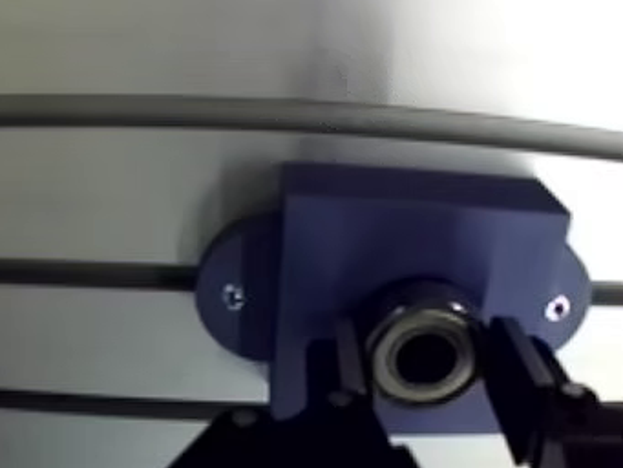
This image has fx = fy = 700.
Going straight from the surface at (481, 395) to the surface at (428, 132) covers 7.7 centimetres.
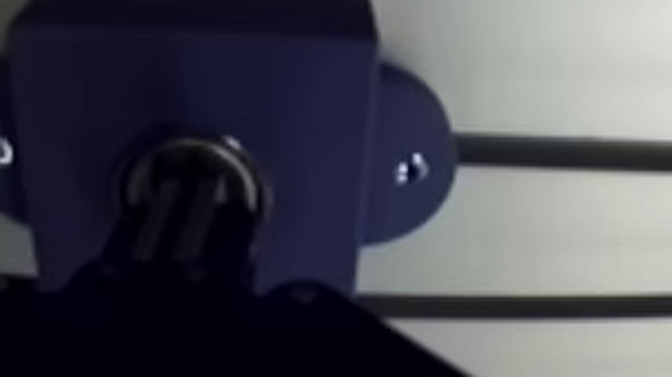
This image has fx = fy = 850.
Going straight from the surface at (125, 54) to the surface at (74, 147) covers 2.5 centimetres.
